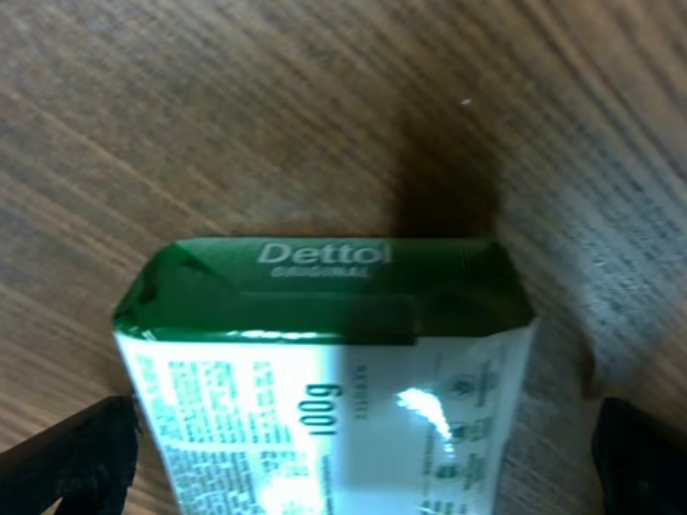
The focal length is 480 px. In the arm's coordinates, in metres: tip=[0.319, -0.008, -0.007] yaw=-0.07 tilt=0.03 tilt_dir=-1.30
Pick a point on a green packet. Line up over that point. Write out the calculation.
Green packet: at (326, 351)
Going straight down, the gripper lands at: (363, 392)
Offset right in the picture ≈ -0.005 m
Offset up in the picture ≈ 0.036 m
Picture right, in the arm's axes = (cos(yaw), sin(yaw)) = (cos(-0.07), sin(-0.07)) = (0.998, -0.070)
Picture up, in the arm's axes = (-sin(yaw), cos(yaw)) = (0.070, 0.998)
Move = offset right * picture right + offset up * picture up = -0.005 * (0.998, -0.070) + 0.036 * (0.070, 0.998) = (-0.002, 0.036) m
New position = tip + move = (0.319, -0.008) + (-0.002, 0.036) = (0.317, 0.028) m
Length of the move = sqrt((-0.002)^2 + 0.036^2) = 0.036 m
Lined up already (within 0.02 m)? 0.036 >= 0.02, so no
